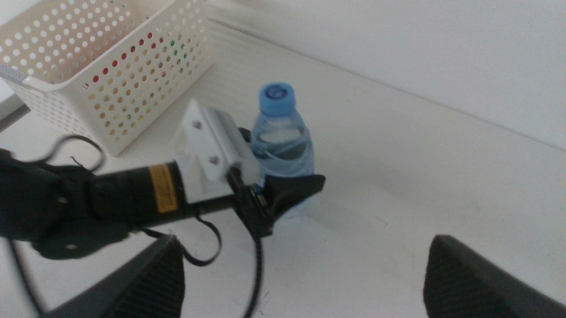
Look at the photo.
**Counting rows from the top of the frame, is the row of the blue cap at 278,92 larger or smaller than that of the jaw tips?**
The row number is smaller for the blue cap at 278,92.

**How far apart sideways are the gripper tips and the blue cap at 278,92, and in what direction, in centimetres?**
The horizontal offset in the image from the tool tip to the blue cap at 278,92 is 1.1 cm to the left.

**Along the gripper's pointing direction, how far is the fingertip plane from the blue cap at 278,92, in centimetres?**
To be level with the blue cap at 278,92, the gripper must still advance 25.2 cm.

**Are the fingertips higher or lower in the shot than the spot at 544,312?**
The fingertips are higher in the shot.

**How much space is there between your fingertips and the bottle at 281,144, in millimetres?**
The Euclidean distance from the gripper fingertips to the bottle at 281,144 is 255 mm.

